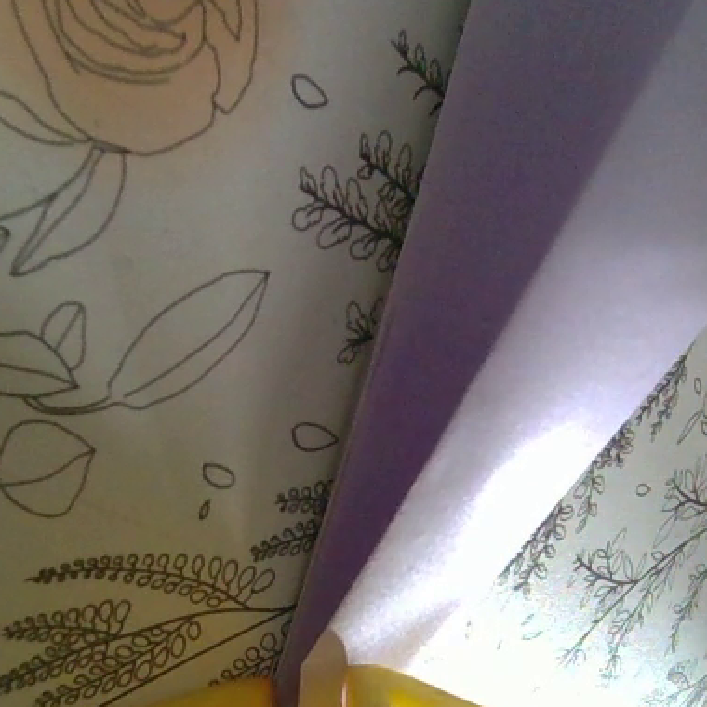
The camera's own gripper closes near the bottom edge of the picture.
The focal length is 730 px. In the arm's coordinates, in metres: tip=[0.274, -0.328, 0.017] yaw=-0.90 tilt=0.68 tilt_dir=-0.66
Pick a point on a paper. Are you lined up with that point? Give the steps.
Paper: at (43, 259)
Where the gripper would land if lowered vertically: (305, 703)
Offset right in the picture ~ -0.027 m
Offset up in the picture ~ 0.057 m
Picture right, in the arm's axes = (cos(yaw), sin(yaw)) = (cos(-0.90), sin(-0.90)) = (0.622, -0.783)
Picture up, in the arm's axes = (-sin(yaw), cos(yaw)) = (0.783, 0.622)
Move = offset right * picture right + offset up * picture up = -0.027 * (0.622, -0.783) + 0.057 * (0.783, 0.622) = (0.028, 0.057) m
Goal = tip + move = (0.274, -0.328) + (0.028, 0.057) = (0.302, -0.271) m
Length of the move = sqrt(0.028**2 + 0.057**2) = 0.064 m
Lined up (within 0.02 m)? 0.064 >= 0.02, so no
